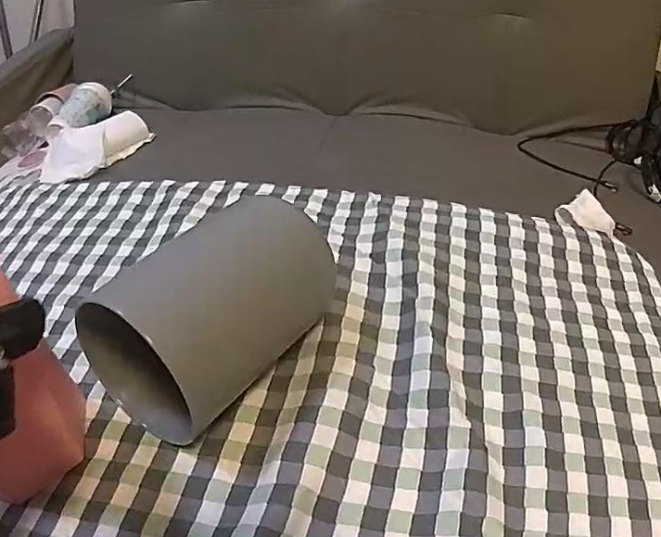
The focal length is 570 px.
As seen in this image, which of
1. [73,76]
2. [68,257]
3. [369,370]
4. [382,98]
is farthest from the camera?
[73,76]

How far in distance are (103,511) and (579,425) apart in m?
0.210

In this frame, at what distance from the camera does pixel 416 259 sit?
0.317 metres

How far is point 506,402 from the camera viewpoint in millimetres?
246

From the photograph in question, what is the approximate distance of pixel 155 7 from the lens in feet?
3.422

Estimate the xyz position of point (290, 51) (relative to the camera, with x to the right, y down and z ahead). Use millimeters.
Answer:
(-78, -421, 1044)

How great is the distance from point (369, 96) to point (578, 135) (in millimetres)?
402

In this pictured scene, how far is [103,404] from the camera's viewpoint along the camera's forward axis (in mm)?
244

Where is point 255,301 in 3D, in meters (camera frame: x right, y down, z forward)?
(-0.029, 0.012, 0.221)

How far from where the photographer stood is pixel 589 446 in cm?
22.5

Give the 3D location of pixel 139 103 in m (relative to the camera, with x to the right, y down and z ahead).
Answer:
(-0.396, -0.363, 1.131)

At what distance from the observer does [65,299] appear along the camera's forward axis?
308mm

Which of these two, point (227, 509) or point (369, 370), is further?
point (369, 370)

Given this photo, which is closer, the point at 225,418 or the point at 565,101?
the point at 225,418

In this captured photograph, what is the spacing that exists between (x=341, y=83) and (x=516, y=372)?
0.898m

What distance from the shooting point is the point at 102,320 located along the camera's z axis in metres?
0.230

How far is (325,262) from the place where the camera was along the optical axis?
0.825 feet

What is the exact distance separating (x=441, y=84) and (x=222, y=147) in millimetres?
413

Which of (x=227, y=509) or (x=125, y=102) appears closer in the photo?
(x=227, y=509)

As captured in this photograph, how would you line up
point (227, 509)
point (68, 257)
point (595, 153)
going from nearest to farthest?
point (227, 509)
point (68, 257)
point (595, 153)

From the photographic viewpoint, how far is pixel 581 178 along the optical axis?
2.901ft

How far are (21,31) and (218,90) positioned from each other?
59.0cm

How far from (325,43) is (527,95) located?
380mm
